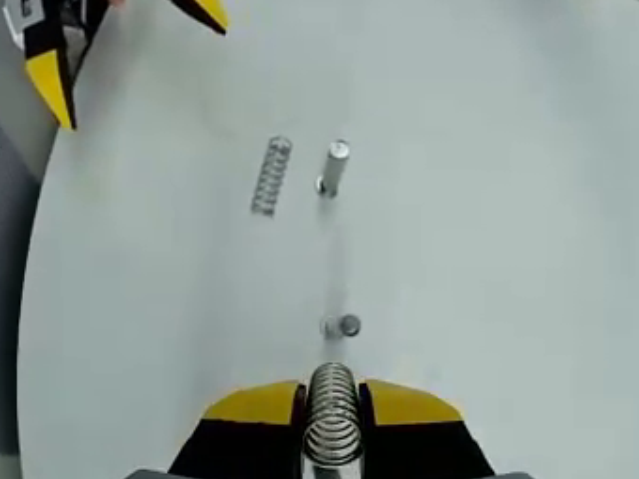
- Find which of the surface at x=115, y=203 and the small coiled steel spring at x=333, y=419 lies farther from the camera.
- the surface at x=115, y=203
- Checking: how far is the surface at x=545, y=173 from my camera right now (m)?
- about 0.291 meters
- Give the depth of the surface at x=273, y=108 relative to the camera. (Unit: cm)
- about 27.9 centimeters
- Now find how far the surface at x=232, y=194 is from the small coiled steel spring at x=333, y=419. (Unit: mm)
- about 188 millimeters
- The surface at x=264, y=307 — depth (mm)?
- about 245 millimeters
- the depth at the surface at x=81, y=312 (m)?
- about 0.230 meters
